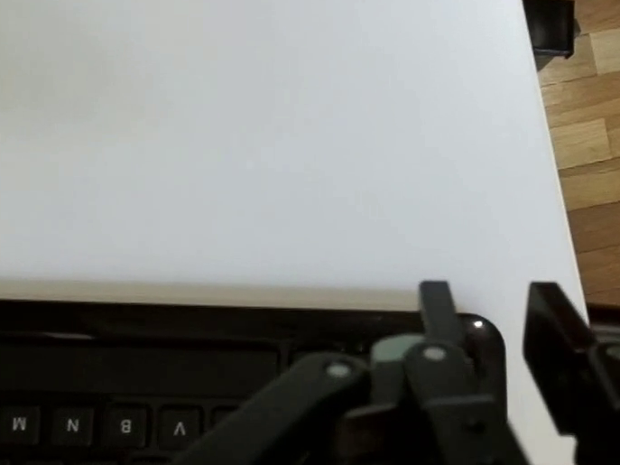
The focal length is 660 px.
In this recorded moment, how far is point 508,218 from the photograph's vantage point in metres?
0.255

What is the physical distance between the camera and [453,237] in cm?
25.6

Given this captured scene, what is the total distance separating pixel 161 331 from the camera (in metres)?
0.247

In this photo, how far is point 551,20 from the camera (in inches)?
34.20

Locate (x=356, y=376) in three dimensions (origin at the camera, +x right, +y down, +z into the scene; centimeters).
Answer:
(0.9, 2.7, 12.1)

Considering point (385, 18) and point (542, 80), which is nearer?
point (385, 18)

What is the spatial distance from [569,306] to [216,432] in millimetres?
88

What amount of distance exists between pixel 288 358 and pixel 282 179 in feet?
0.227

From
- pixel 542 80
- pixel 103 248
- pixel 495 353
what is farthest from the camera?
pixel 542 80

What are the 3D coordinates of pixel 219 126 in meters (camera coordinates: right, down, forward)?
(-0.034, -0.041, 0.263)

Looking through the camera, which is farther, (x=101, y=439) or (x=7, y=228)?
(x=7, y=228)

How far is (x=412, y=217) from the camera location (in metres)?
0.257

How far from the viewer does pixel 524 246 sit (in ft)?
0.833

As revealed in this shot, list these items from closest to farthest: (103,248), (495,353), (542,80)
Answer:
(495,353), (103,248), (542,80)

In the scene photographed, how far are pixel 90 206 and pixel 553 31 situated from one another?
2.539ft

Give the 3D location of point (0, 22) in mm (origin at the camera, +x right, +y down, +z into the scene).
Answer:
(-118, -81, 269)

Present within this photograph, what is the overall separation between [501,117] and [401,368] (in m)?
0.163

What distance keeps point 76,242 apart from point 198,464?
184 millimetres

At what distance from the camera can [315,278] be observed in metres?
0.258

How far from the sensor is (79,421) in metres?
0.243

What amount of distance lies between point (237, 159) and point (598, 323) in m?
0.176

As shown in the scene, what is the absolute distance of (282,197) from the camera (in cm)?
26.0

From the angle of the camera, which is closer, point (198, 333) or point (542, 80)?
point (198, 333)
